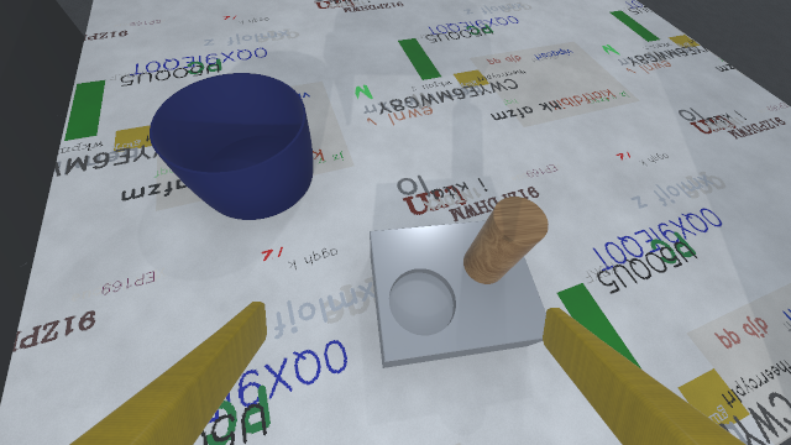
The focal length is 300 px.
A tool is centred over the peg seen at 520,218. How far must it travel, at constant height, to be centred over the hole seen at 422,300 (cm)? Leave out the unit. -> 4.7
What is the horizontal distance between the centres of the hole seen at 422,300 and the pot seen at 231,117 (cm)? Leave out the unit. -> 17.6
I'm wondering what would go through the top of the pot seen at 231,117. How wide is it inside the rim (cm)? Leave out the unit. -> 9.7
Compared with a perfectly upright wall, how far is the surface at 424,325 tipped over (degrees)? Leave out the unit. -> 90
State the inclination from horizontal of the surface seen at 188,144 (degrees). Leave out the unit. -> 86
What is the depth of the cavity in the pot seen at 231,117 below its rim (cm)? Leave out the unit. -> 5.8
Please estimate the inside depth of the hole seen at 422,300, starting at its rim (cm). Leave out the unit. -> 0.7
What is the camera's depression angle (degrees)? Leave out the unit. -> 59
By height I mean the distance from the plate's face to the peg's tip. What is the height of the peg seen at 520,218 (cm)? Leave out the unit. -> 5.6
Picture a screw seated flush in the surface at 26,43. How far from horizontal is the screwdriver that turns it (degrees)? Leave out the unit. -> 0
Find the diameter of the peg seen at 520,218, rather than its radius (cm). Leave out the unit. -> 2.6
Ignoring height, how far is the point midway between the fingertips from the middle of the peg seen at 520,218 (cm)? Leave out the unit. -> 8.0
